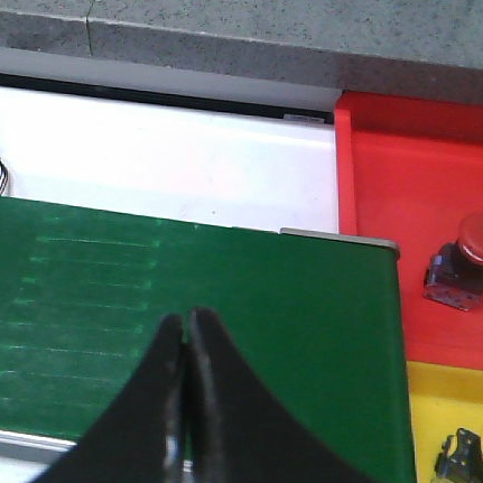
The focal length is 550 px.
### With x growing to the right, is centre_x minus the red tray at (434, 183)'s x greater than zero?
no

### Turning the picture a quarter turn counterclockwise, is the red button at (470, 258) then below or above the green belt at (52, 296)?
above

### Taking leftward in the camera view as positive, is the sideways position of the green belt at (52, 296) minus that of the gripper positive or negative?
positive

